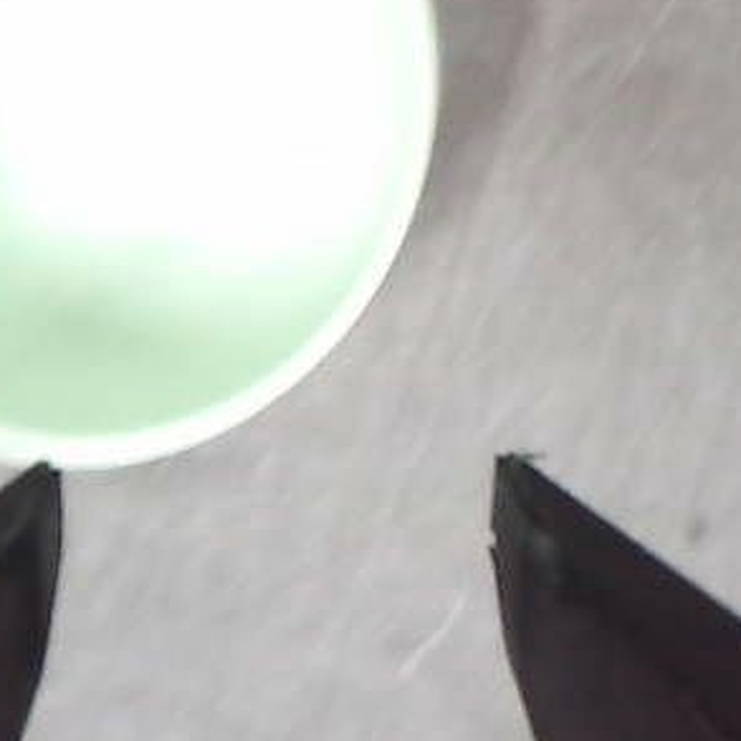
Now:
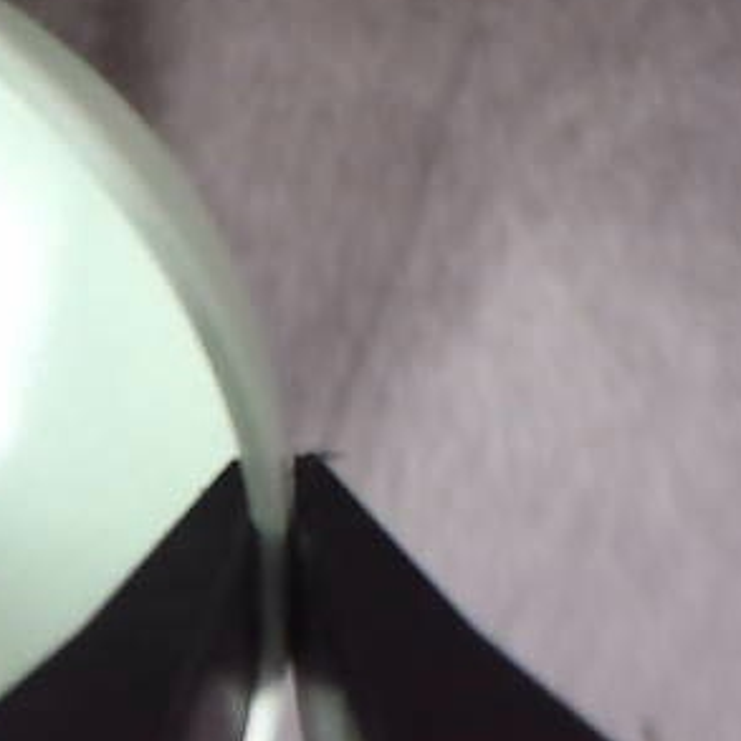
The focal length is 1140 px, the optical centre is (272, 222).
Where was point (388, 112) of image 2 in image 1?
[468, 78]
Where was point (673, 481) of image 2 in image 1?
[683, 317]
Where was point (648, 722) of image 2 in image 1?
[694, 522]
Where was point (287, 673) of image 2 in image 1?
on the gripper
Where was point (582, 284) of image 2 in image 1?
[603, 181]
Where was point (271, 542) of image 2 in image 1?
on the gripper
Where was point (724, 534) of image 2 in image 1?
[724, 355]
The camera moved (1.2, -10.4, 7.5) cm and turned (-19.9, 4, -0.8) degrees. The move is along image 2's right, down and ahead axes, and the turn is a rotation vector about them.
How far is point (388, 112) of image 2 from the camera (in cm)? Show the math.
In image 1: (468, 78)
Lens distortion: small
Corrected for the turn = (468, 78) rotated by (19.9, -4, 0.8) degrees = (409, -355)
Disparity in y = -355 - 112 = -467 px
Pixels from centre = -355 - 222 = -577 px
Depth = (focal length × move down - pixels from centre × move ahead) / disparity = (1140 × (-10.4) - (-577) × 7.5) / (-467) = (-11856 - (-4327.5)) / (-467) = -7528.5 / (-467) = 16.1 cm
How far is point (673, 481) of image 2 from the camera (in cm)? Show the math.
In image 1: (683, 317)
Lens distortion: small
Corrected for the turn = (683, 317) rotated by (19.9, -4, 0.8) degrees = (607, -79)
Disparity in y = -79 - 481 = -560 px
Pixels from centre = -79 - 222 = -301 px
Depth = (focal length × move down - pixels from centre × move ahead) / disparity = (1140 × (-10.4) - (-301) × 7.5) / (-560) = (-11856 - (-2257.5)) / (-560) = -9598.5 / (-560) = 17.1 cm
